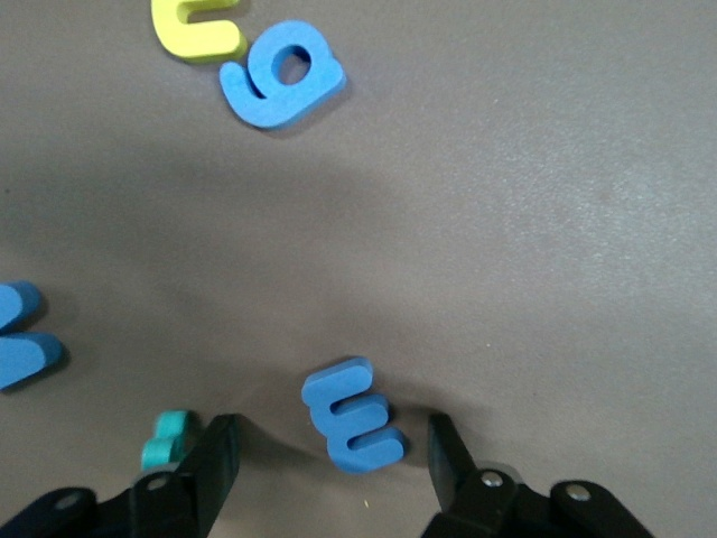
The distance from the camera to the point at (44,309) comes out to 147 millimeters.
From where the picture was taken, the point at (177,401) is about 151 millimeters away.
The depth of the point at (289,300) is 143 millimeters.
The range from the camera to the point at (379,279) is 140 millimeters.
The photo places the point at (399,91) at a depth of 130 millimeters.
The distance from the camera to the point at (666,345) comes out to 140 millimeters.
